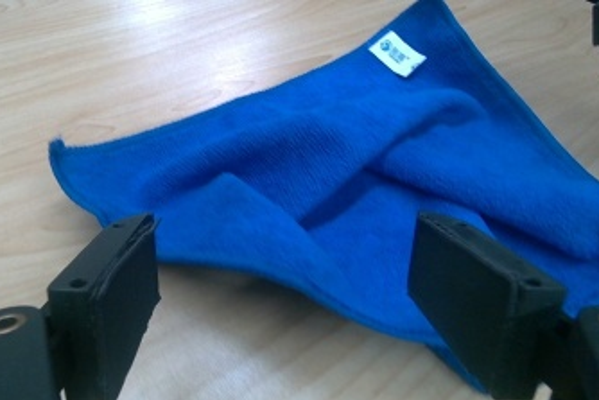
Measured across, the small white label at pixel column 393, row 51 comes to 22 mm.
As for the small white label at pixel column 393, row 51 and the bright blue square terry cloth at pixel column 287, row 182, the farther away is the small white label.
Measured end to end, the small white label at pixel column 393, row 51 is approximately 35 mm.
